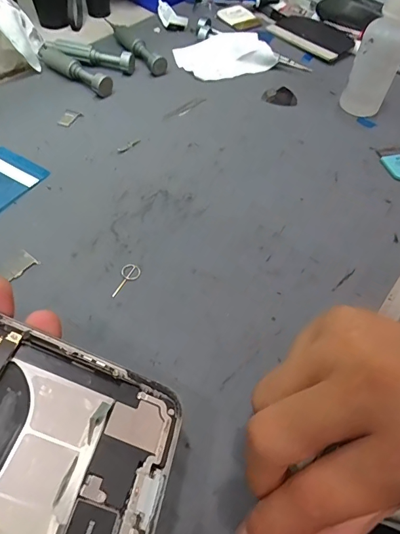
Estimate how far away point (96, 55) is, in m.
0.357
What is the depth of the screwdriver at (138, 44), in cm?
38.6
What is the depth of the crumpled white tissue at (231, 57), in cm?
38.4
